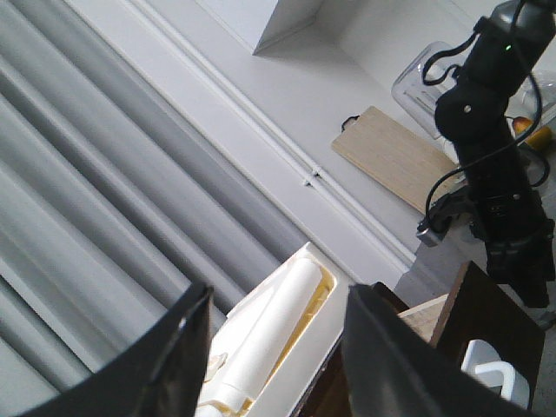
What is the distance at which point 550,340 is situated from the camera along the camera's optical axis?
19.34 inches

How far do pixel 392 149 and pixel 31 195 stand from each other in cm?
99.2

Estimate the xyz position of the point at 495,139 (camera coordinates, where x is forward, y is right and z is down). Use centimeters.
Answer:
(42.1, 21.2, -5.1)

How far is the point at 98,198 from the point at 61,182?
3.42 inches

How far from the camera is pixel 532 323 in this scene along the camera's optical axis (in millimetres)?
321

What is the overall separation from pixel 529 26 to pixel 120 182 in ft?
2.727

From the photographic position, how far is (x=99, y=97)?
1.034 m

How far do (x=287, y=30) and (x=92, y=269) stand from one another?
2.963 feet

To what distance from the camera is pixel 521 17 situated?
37.0 centimetres

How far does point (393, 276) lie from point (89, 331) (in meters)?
0.763

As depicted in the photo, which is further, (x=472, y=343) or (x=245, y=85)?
(x=245, y=85)

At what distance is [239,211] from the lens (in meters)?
1.118

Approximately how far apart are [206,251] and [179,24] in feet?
2.212

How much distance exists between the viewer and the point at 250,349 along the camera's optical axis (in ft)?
1.124

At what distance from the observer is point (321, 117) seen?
1331 millimetres

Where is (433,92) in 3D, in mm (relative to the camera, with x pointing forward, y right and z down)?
(1061, 381, -243)

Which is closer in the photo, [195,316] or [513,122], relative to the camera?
[195,316]

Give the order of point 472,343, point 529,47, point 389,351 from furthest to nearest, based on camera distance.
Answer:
1. point 529,47
2. point 472,343
3. point 389,351

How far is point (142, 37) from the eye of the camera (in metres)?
1.180

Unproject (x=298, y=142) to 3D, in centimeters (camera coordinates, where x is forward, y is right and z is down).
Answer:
(126.0, 5.9, -14.3)

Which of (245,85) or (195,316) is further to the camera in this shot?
(245,85)

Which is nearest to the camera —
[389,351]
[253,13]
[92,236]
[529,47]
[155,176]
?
[389,351]

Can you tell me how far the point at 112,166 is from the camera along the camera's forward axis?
0.980 metres
